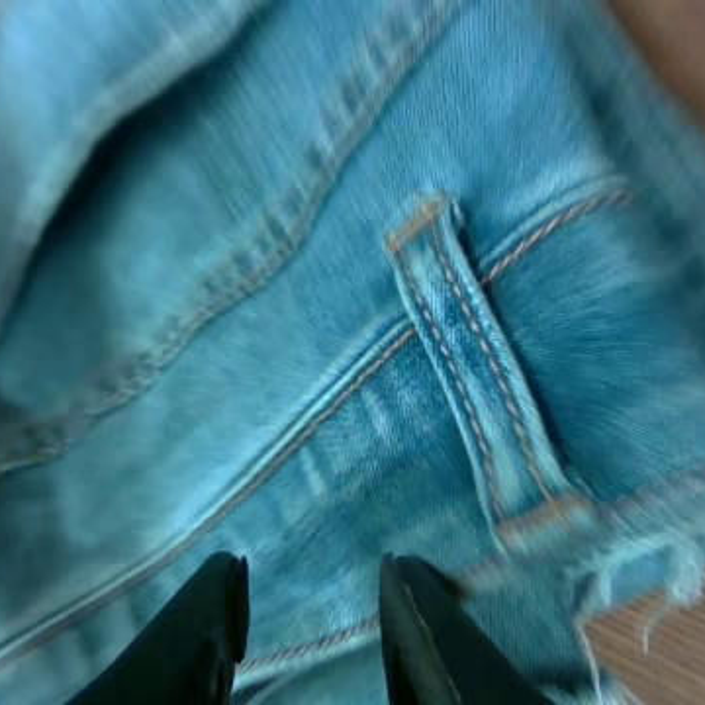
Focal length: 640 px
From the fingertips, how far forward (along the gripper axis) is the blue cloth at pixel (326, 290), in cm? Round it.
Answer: 9 cm
